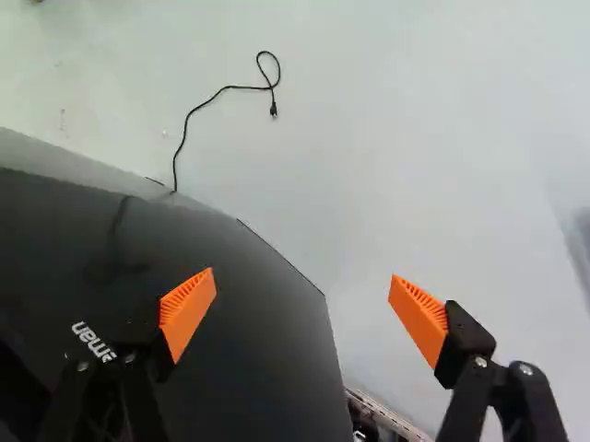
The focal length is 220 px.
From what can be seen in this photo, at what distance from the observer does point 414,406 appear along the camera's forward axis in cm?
81.7

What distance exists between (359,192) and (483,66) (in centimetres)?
74.2

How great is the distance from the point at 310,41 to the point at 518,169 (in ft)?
3.272

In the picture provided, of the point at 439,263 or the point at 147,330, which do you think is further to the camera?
the point at 439,263

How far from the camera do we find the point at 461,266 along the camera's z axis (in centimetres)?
84.8

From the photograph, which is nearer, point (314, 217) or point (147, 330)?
point (147, 330)

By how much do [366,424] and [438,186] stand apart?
2.992 feet

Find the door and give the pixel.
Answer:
[258,346]

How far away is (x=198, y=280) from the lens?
160 mm

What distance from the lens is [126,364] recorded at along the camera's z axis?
100 mm

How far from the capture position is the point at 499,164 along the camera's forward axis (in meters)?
0.868

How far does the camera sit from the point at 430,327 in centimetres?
12.6

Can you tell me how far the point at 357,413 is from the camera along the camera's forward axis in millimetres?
772

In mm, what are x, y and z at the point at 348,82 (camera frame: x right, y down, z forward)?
(186, -616, 903)

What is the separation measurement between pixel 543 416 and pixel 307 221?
0.818 m

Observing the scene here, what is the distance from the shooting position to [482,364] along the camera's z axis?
10.4cm

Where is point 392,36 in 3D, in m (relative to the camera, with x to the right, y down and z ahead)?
(0.368, -0.816, 0.902)

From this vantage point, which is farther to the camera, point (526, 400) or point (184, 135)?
point (184, 135)
